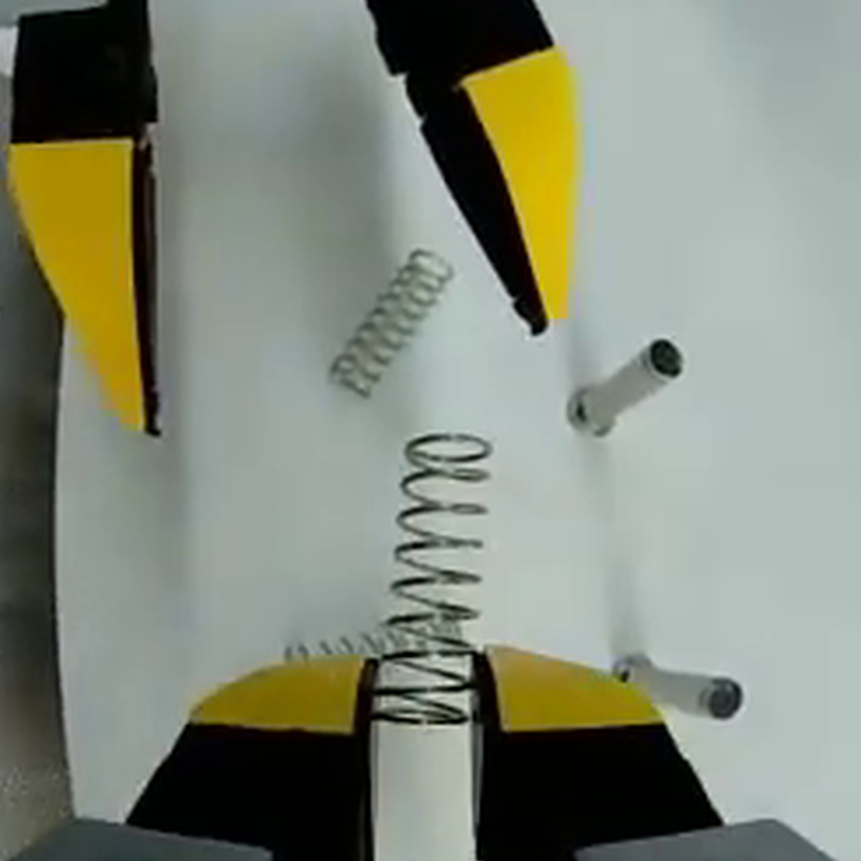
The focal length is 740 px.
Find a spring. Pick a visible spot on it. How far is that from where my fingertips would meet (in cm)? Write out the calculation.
Where the fingertips would meet: pixel (422, 674), depth ≈ 12.5 cm
Spring: pixel (407, 302), depth ≈ 24.4 cm
Forward = object depth - fingertip depth = 24.4 - 12.5 = 11.9 cm
Right of the fingertips ≈ -0.2 cm
Down from the fingertips ≈ -7.3 cm
Straight-line distance = sqrt(forward^2 + right^2 + down^2) = sqrt(11.9^2 + (-0.2)^2 + (-7.3)^2) = 14.0 cm
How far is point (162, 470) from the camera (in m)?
0.217
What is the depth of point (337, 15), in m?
0.289
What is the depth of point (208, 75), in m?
0.271
